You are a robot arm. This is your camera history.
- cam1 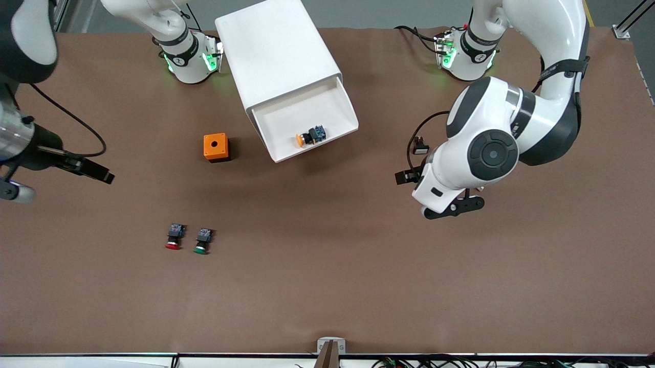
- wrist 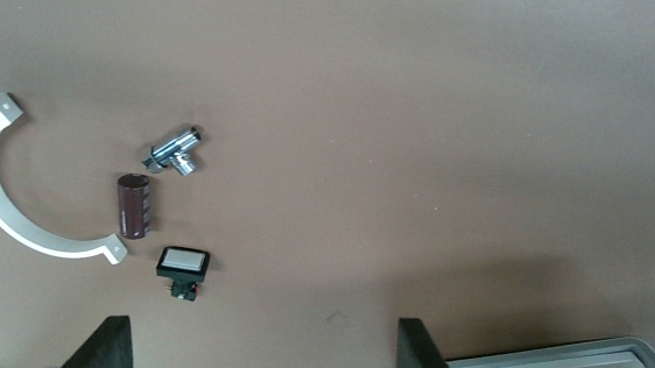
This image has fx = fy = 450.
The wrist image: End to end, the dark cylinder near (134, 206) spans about sixty-seven millimetres.
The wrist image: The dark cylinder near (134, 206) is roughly thirty millimetres across.
